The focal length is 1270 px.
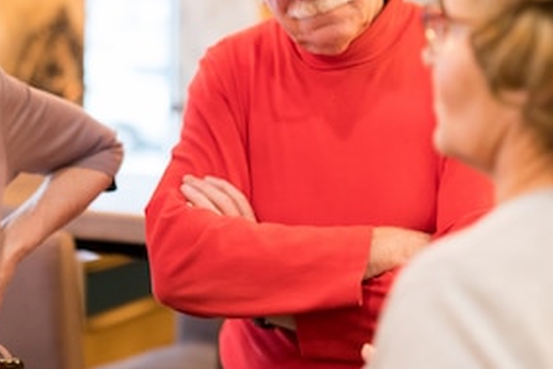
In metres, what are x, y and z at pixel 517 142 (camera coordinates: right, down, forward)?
(0.21, -0.04, 1.14)

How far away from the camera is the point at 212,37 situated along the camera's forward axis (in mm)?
6382

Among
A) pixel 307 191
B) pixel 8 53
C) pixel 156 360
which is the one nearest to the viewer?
pixel 307 191

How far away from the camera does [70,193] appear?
2259 millimetres

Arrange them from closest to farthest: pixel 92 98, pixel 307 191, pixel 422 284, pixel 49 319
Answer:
pixel 422 284
pixel 307 191
pixel 49 319
pixel 92 98

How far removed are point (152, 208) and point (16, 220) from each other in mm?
343

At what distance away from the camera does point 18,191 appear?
10.8ft

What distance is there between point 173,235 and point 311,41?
0.36 meters

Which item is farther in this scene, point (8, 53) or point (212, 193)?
point (8, 53)

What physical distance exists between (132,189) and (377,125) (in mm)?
1639

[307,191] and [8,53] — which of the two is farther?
[8,53]

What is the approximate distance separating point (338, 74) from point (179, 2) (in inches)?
181

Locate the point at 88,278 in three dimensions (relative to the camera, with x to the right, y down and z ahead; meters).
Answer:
(-0.68, 0.34, 4.55)

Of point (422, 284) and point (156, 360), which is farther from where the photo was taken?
point (156, 360)

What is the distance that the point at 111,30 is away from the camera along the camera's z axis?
19.7 ft

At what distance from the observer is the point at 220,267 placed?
1872 millimetres

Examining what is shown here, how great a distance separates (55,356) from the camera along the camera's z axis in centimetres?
261

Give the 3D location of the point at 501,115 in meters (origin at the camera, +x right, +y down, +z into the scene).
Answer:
(0.20, -0.06, 1.13)

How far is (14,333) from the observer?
103 inches

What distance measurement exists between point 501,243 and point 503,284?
0.04 m

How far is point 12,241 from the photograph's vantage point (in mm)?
2161

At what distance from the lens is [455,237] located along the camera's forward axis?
3.52ft

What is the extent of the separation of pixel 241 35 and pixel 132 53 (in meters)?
4.12
